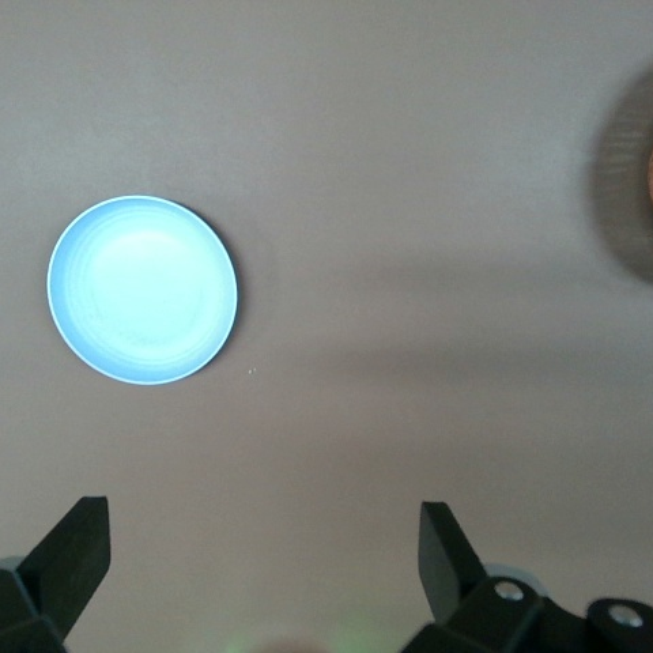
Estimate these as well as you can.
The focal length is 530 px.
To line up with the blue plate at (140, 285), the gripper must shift left.
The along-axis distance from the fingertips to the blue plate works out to forty-one centimetres.
